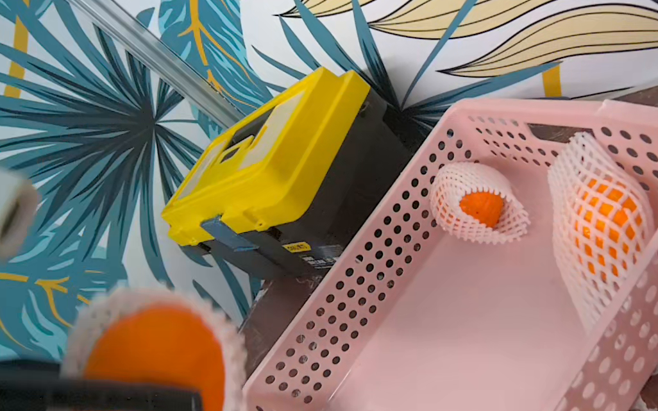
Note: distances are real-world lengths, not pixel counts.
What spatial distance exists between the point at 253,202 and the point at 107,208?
1.135 feet

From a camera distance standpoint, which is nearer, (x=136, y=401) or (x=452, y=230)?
(x=136, y=401)

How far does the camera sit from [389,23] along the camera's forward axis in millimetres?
483

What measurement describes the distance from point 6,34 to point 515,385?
0.74m

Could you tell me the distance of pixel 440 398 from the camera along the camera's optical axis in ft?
1.10

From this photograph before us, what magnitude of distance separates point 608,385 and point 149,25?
0.74 metres

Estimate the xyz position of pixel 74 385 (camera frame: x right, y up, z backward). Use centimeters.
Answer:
(-8.5, -5.8, -16.6)

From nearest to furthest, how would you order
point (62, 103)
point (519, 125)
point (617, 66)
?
point (519, 125), point (617, 66), point (62, 103)

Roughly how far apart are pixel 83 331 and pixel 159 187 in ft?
1.91

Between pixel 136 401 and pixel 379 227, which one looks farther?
pixel 379 227

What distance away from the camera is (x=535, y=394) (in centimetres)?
27.5

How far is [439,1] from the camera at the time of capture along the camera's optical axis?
0.43 meters

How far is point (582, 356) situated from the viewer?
188 millimetres

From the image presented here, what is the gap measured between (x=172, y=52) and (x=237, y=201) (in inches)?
14.96

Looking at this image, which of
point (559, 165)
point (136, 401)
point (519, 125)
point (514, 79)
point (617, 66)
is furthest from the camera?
point (514, 79)

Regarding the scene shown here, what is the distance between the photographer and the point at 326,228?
1.395 feet

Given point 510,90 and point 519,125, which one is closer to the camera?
point 519,125

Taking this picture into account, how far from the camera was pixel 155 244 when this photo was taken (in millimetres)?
732

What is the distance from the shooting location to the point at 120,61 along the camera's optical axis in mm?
736

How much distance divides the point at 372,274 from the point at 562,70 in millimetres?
275

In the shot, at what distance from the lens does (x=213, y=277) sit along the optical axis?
77.2 cm

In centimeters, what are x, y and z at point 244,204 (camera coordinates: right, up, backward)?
(-8.2, 0.1, -47.1)

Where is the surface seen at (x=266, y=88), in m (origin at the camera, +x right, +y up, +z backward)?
(-0.089, 0.169, -0.705)
